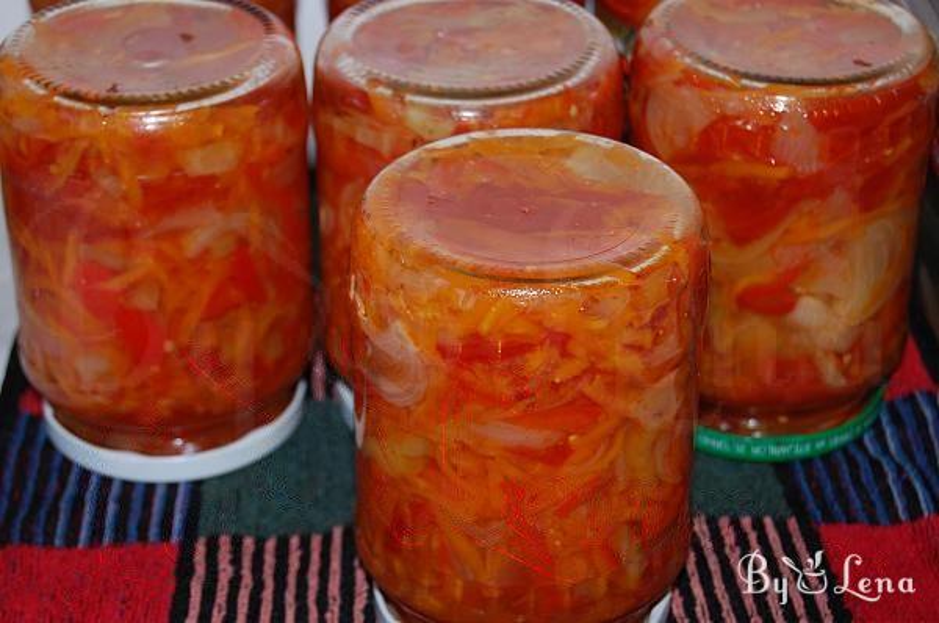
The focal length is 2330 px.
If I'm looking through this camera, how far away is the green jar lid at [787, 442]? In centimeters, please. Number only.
75.1

